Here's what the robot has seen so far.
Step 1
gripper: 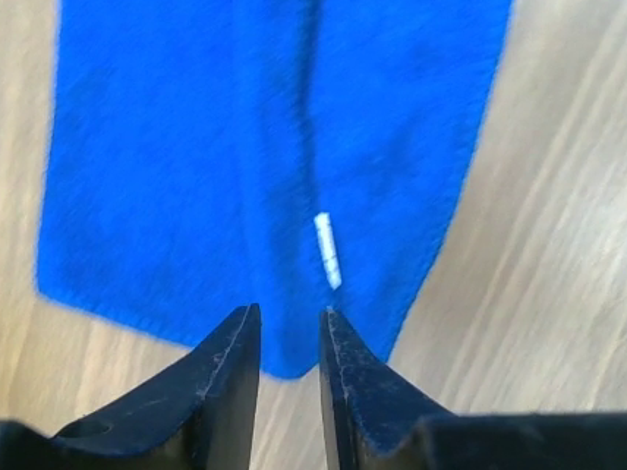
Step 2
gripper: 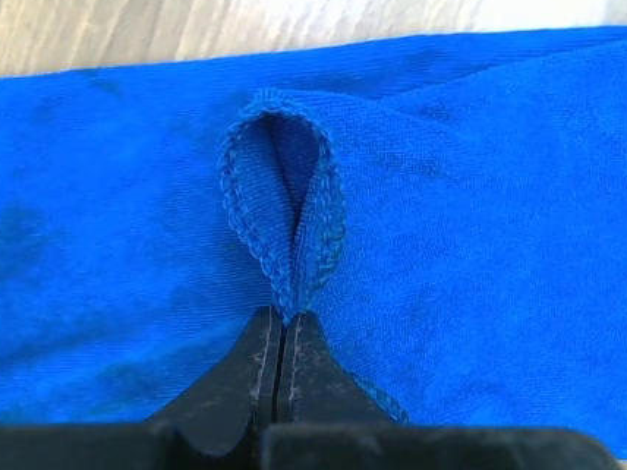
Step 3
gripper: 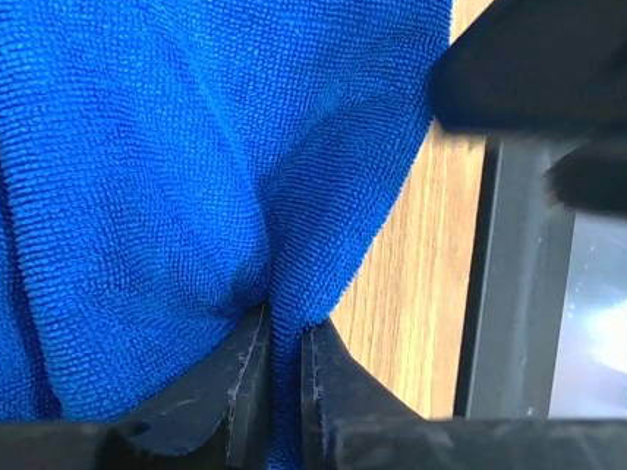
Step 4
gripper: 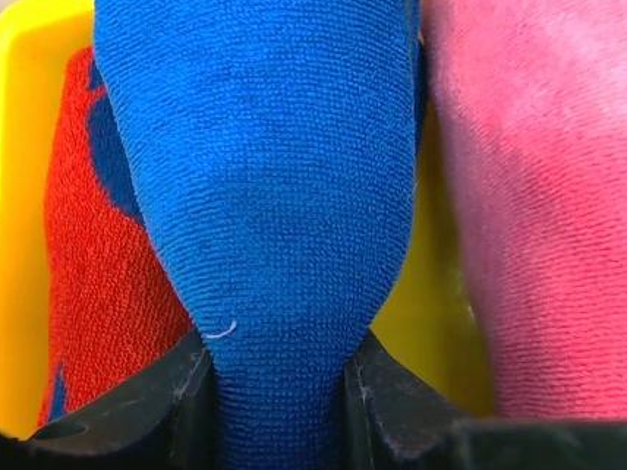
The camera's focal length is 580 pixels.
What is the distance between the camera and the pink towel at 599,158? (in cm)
Approx. 11 centimeters.
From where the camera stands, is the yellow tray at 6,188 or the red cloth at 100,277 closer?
The red cloth.
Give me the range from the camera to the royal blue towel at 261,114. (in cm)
Approx. 10 centimeters.
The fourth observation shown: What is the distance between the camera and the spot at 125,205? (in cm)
Approx. 16 centimeters.
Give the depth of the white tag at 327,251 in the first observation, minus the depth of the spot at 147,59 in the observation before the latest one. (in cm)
9 centimeters.
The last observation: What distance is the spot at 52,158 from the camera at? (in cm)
Approx. 18 centimeters.
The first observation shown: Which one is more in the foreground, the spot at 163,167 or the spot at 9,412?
The spot at 163,167.
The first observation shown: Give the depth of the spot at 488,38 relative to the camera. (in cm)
Approx. 17 centimeters.
